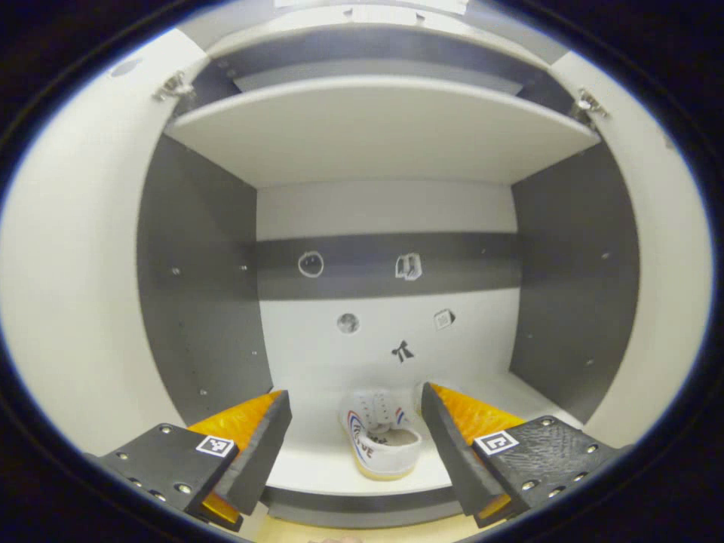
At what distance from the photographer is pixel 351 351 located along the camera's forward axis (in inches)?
16.53

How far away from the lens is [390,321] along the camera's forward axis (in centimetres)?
41.7

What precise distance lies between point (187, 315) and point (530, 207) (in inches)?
21.77

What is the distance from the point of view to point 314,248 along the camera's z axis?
408mm

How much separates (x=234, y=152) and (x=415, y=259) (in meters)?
0.341

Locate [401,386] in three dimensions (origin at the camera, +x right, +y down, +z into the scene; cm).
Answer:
(8.1, 26.0, 42.6)

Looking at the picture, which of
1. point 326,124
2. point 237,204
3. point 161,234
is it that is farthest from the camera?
point 237,204

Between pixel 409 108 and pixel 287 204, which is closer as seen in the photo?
pixel 409 108

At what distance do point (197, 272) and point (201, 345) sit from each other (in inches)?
3.90

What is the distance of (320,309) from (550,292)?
0.409 m

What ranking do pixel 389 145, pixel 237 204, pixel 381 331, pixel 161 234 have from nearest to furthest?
pixel 161 234 → pixel 389 145 → pixel 237 204 → pixel 381 331

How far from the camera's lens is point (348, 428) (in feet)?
0.863

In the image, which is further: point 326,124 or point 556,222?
point 556,222

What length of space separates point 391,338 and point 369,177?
12.93 inches

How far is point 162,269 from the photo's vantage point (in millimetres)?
172

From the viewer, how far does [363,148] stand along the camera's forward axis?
28.1 cm

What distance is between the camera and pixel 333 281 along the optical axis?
1.351ft

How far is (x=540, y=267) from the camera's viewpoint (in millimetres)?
344

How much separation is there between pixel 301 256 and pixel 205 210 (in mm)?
193

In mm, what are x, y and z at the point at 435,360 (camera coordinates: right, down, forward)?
(144, 195, 424)

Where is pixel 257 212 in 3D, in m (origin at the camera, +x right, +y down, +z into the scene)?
(-0.193, -0.126, 0.406)

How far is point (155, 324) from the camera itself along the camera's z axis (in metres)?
0.153

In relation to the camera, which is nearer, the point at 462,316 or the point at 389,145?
the point at 389,145
